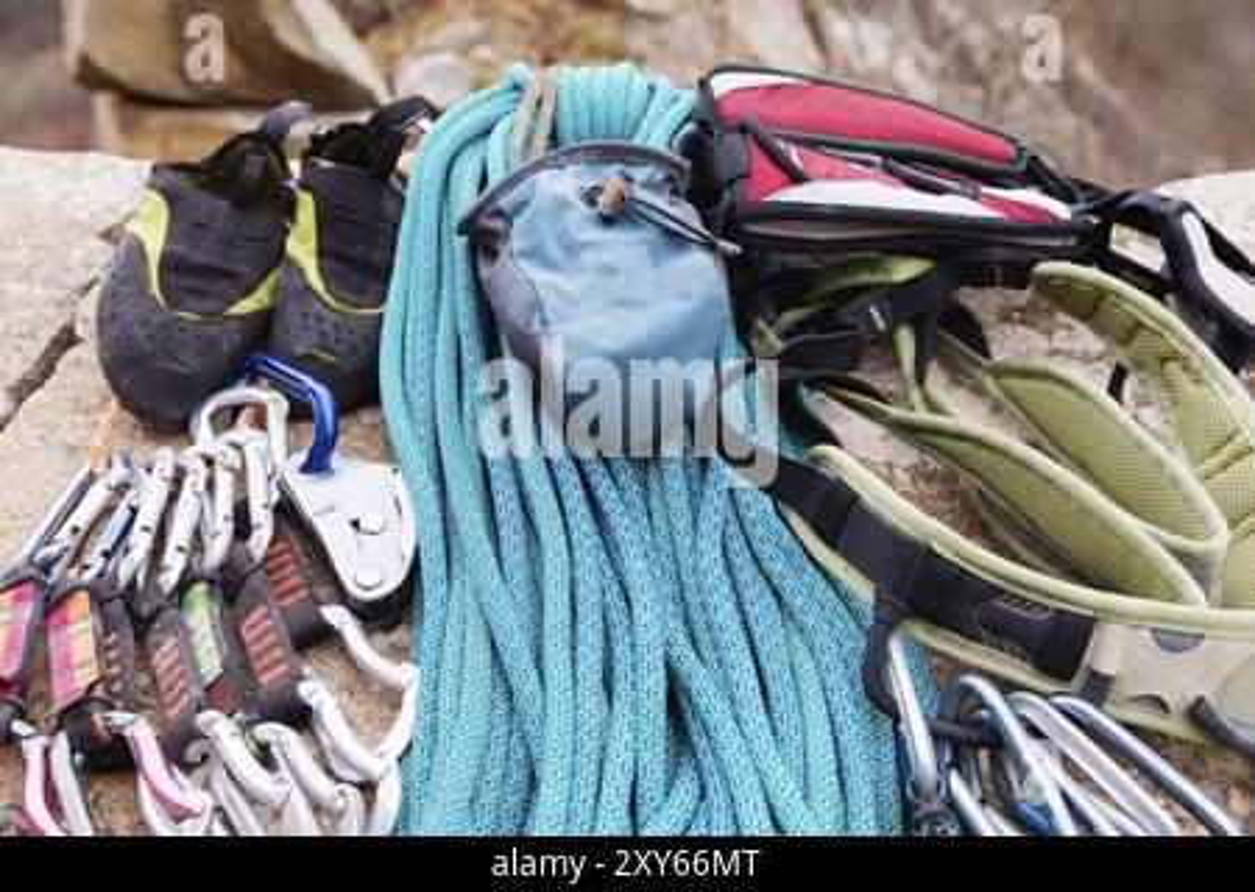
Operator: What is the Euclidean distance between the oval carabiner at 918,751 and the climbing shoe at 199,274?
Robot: 48 centimeters.
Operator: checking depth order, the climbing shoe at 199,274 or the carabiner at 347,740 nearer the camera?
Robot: The carabiner.
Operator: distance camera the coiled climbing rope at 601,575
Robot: 105 centimeters.
